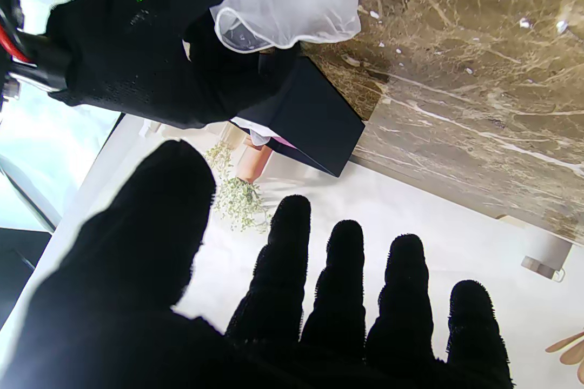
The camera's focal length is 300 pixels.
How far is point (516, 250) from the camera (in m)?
0.509
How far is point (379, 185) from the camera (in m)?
0.636
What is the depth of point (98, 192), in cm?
105.2
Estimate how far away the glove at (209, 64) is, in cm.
17.6
